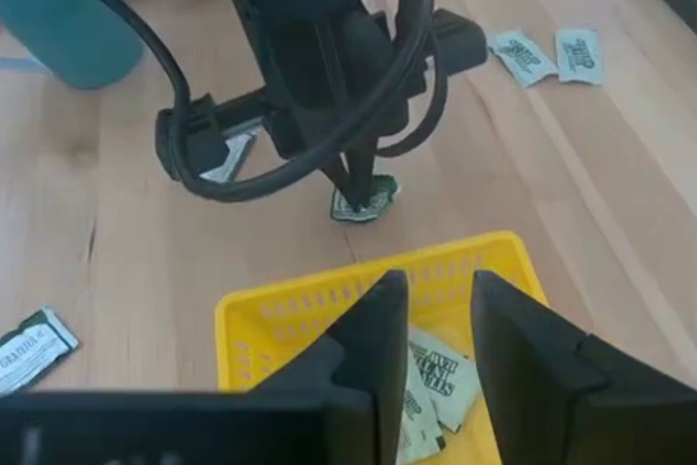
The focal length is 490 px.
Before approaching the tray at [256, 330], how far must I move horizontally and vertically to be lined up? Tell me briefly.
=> 80 mm to the left and 86 mm down should do it.
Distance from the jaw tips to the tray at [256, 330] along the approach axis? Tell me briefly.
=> Approx. 120 mm.
